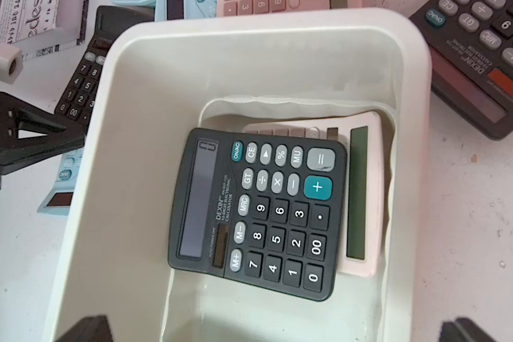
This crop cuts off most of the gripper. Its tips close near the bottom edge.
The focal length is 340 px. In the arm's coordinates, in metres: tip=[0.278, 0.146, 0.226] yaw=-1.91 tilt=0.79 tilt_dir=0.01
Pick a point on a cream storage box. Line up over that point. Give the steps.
Cream storage box: at (264, 24)
Spot straight below the gripper: (362, 278)
Gap right in the image ≈ -0.037 m
Gap up in the image ≈ 0.143 m
Image right, in the arm's axes = (cos(yaw), sin(yaw)) = (cos(-1.91), sin(-1.91)) = (-0.333, -0.943)
Image up, in the arm's axes = (-sin(yaw), cos(yaw)) = (0.943, -0.333)
Move = gap right × image right + gap up × image up = -0.037 × (-0.333, -0.943) + 0.143 × (0.943, -0.333) = (0.147, -0.013) m
Goal = tip + move = (0.278, 0.146) + (0.147, -0.013) = (0.425, 0.133) m
Length of the move = √(0.147² + (-0.013)²) = 0.148 m
Lined up to begin with (within 0.02 m)? 0.148 ≥ 0.02, so no
